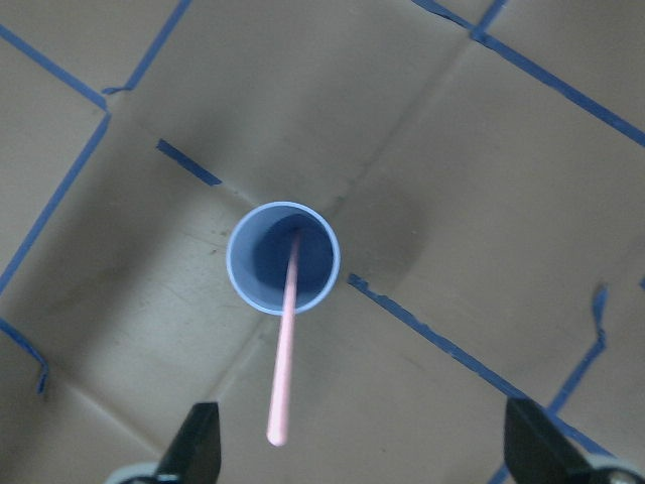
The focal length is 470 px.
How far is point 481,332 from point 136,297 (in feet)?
1.052

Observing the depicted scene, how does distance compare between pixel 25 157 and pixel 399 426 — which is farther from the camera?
pixel 25 157

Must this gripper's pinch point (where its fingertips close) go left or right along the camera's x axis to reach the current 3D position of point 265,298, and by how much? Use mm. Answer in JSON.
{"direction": "left", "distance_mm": 56}

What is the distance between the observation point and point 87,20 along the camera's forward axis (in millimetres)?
460

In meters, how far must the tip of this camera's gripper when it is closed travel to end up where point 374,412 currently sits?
0.279

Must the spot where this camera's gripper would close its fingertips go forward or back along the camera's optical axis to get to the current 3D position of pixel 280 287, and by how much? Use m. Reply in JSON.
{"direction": "forward", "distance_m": 0.236}

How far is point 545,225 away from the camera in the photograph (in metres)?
0.403

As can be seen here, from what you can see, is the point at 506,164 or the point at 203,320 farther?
the point at 203,320

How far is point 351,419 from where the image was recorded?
42.3 centimetres

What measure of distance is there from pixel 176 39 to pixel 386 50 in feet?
0.655

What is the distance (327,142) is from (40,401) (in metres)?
0.378

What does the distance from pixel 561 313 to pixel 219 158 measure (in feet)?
1.099

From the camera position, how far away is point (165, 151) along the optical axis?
1.469 feet

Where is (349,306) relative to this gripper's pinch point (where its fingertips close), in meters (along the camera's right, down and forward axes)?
(0.010, 0.000, 0.264)

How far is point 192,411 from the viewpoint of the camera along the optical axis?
0.135m

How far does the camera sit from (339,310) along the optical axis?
425 millimetres

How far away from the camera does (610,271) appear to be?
396 mm

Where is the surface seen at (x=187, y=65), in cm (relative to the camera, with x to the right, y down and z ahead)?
(-13.0, -16.8, 44.6)

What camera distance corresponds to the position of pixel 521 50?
0.407 metres

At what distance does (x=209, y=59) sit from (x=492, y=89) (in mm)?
261

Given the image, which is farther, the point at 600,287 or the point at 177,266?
the point at 177,266

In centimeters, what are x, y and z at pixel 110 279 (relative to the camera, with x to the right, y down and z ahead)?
(-20.7, 3.7, 45.4)

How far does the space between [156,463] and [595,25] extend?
1.832 feet

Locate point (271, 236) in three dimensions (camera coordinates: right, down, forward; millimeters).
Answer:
(-45, -5, 399)

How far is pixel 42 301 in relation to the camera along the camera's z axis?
0.462 meters
